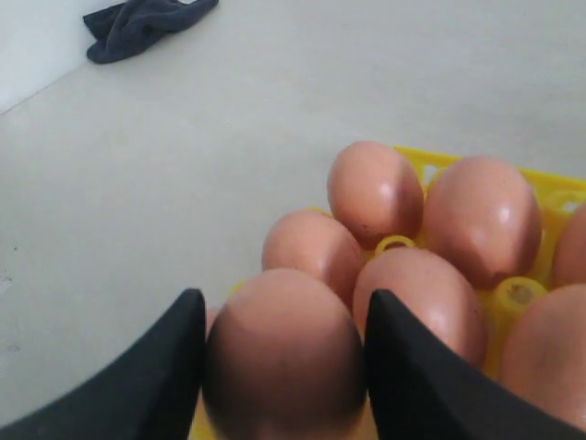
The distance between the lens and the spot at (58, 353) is 27.7 cm.
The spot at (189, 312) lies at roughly 10.2 cm from the camera.
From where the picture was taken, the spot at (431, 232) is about 17.6 cm away.
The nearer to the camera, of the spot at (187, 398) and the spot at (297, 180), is the spot at (187, 398).
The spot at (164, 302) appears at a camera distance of 28.0 cm.
